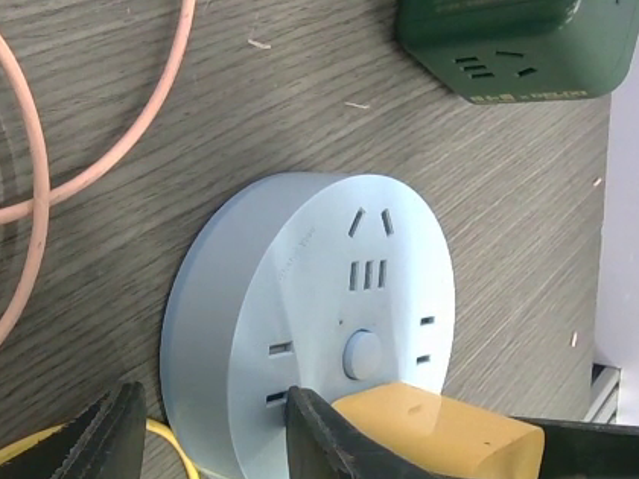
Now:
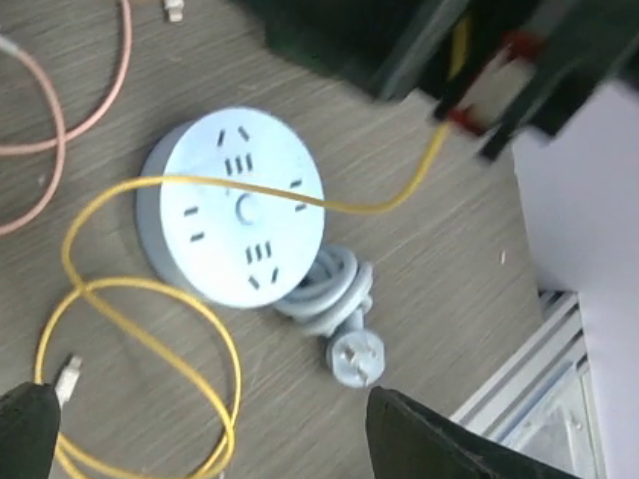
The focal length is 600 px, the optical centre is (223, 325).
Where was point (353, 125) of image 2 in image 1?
[471, 172]
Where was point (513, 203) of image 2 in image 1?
[593, 271]
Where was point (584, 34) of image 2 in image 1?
moved
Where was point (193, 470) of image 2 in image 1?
out of view
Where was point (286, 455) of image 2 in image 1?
out of view
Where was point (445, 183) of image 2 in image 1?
[542, 251]
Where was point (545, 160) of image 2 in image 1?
[624, 216]
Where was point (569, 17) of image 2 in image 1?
moved
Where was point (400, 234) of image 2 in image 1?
[492, 324]
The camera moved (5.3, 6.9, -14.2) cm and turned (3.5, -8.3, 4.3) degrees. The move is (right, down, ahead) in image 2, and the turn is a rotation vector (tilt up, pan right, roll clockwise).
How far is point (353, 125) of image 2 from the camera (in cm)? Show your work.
Same point in image 1: (471, 172)
Lens distortion: small
Corrected for the turn = (471, 172) rotated by (-3.5, 8.3, -4.3) degrees = (563, 178)
Disparity in x = 563 - 353 = 210 px
Pixels from centre = 563 - 223 = 340 px
Depth = (focal length * move right - pixels from centre * move ahead) / disparity = (600 * 5.3 - 340 * (-14.2)) / 210 = (3180 - (-4828)) / 210 = 8008 / 210 = 38.1 cm
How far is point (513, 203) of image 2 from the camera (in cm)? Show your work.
Same point in image 1: (593, 271)
Lens distortion: small
Corrected for the turn = (593, 271) rotated by (-3.5, 8.3, -4.3) degrees = (719, 270)
Disparity in x = 719 - 513 = 206 px
Pixels from centre = 719 - 223 = 496 px
Depth = (focal length * move right - pixels from centre * move ahead) / disparity = (600 * 5.3 - 496 * (-14.2)) / 206 = (3180 - (-7043.2)) / 206 = 10223.2 / 206 = 49.6 cm
